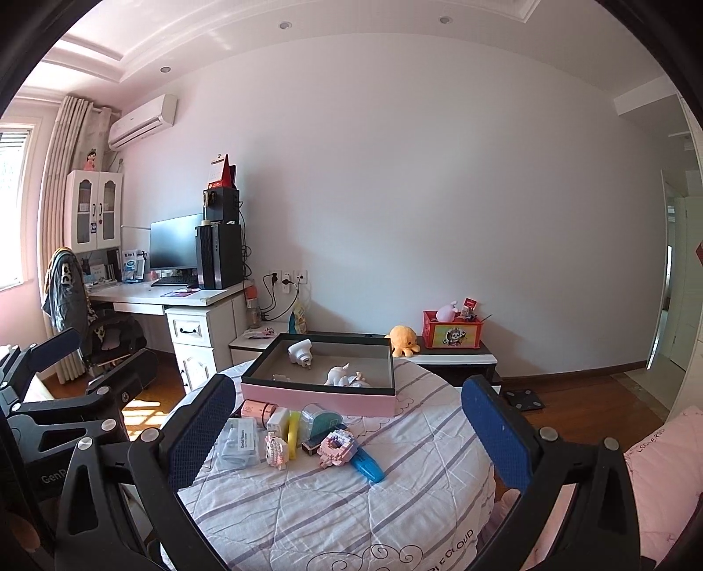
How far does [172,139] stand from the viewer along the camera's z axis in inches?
61.98

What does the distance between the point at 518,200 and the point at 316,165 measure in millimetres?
1332

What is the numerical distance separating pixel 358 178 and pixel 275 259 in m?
0.73

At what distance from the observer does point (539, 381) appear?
1.64m

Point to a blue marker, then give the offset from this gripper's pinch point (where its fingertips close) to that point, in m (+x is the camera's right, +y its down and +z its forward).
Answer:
[368,468], offset (0.028, 0.186, 0.181)

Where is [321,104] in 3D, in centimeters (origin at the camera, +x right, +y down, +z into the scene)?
(-16.0, -129.0, 143.7)

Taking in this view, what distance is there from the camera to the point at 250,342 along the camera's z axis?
4.760 ft

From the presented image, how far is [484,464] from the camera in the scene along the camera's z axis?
0.31 metres

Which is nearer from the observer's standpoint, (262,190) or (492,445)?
(492,445)

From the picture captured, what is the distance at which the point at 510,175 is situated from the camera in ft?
4.58

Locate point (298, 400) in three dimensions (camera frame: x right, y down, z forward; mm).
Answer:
(-84, 177, 453)

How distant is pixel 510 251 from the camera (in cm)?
150.2

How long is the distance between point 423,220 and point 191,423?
1.64 meters

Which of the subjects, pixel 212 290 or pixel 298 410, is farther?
pixel 212 290

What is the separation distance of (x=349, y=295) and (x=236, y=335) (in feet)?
2.39

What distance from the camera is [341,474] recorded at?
313 millimetres

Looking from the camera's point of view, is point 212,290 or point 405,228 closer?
point 212,290

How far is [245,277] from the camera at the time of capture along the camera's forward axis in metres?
1.71
